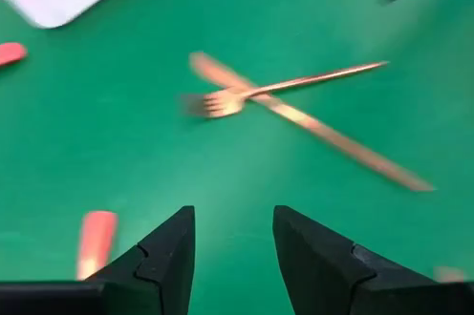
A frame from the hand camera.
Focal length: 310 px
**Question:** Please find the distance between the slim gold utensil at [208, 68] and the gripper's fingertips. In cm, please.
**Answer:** 20.1 cm

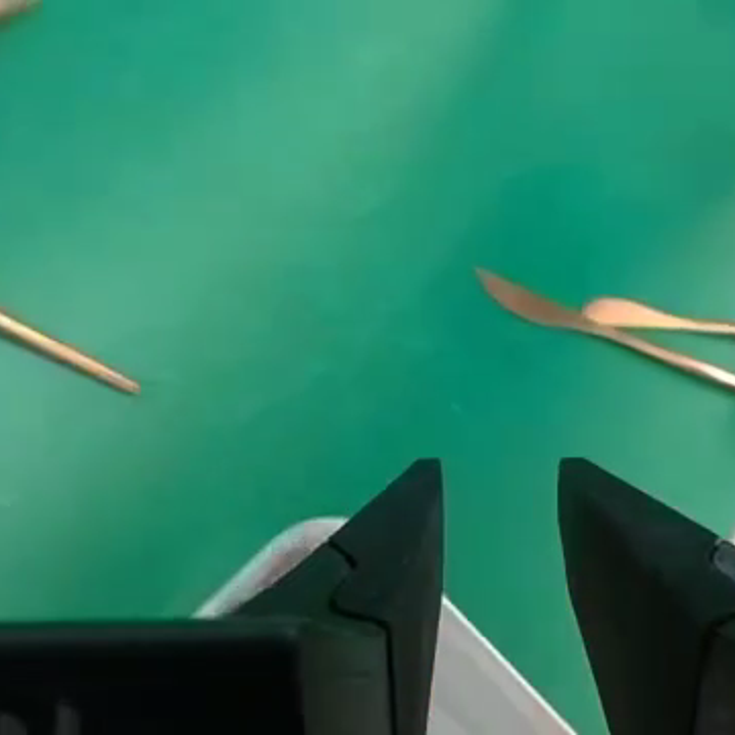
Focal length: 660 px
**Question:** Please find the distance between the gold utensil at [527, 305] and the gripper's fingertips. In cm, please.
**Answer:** 23.8 cm

